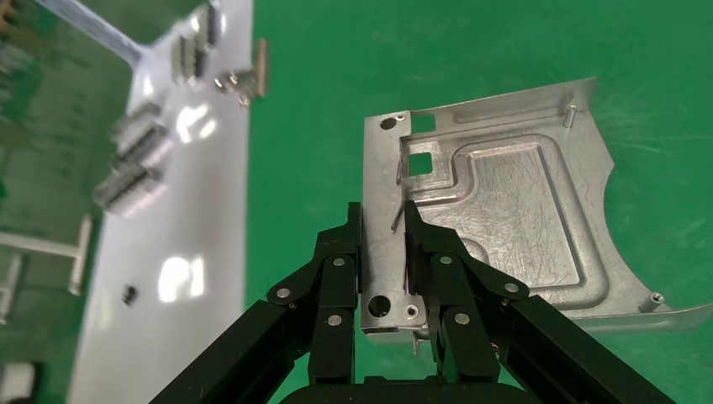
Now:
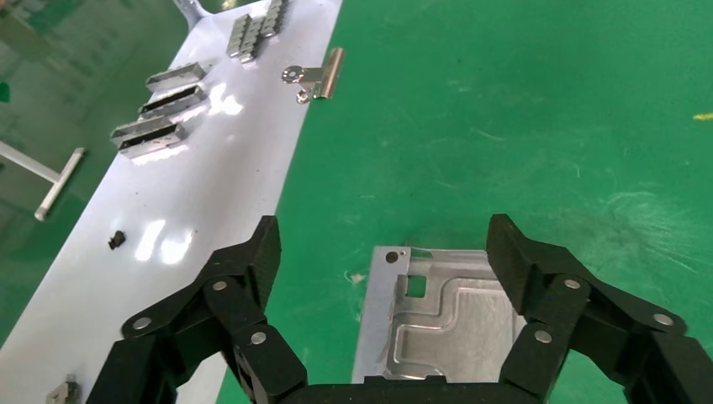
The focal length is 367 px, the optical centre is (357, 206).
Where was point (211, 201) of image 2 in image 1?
[202, 229]
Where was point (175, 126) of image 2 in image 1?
[147, 170]
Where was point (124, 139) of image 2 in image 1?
[108, 197]
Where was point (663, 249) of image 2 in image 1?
[620, 133]
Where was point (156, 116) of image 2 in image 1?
[129, 166]
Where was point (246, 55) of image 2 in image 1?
[192, 77]
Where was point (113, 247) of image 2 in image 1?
[128, 302]
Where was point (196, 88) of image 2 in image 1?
[155, 127]
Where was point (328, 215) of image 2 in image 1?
[294, 209]
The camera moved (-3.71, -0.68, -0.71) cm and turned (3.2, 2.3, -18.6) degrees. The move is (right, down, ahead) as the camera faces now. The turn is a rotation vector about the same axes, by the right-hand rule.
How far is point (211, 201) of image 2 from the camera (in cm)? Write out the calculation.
Same point in image 1: (202, 229)
Lens distortion: small
Corrected for the turn = (202, 229) rotated by (-3.2, -2.3, 18.6) degrees = (182, 196)
Parallax in x = 182 - 211 = -29 px
Pixels from centre = 182 - 357 = -175 px
Depth = (focal length * move right - pixels from centre * move ahead) / parallax = (367 * (-3.71) - (-175) * (-0.71)) / (-29) = (-1361.57 - 124.25) / (-29) = -1485.82 / (-29) = 51.2 cm
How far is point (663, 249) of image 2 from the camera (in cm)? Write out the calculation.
Same point in image 1: (620, 133)
Lens distortion: small
Corrected for the turn = (620, 133) rotated by (-3.2, -2.3, 18.6) degrees = (604, 238)
Parallax in x = 604 - 663 = -59 px
Pixels from centre = 604 - 357 = 247 px
Depth = (focal length * move right - pixels from centre * move ahead) / parallax = (367 * (-3.71) - 247 * (-0.71)) / (-59) = (-1361.57 - (-175.37)) / (-59) = -1186.2 / (-59) = 20.1 cm
